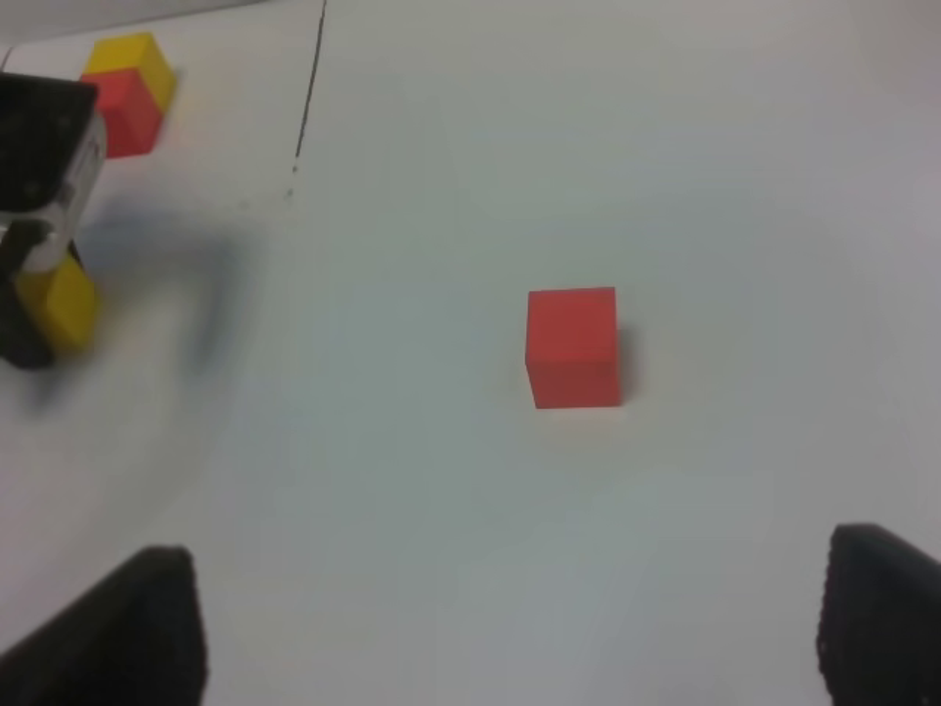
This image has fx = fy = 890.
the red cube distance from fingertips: 0.281 m
